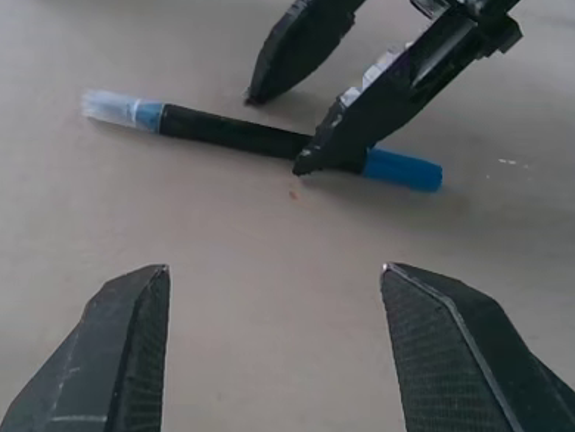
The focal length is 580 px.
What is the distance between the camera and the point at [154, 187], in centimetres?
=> The depth is 20.2 centimetres.
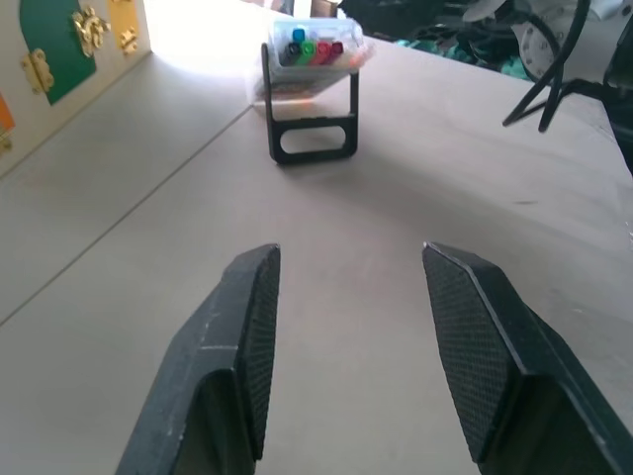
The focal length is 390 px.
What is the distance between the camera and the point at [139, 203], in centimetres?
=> The depth is 27.0 centimetres.
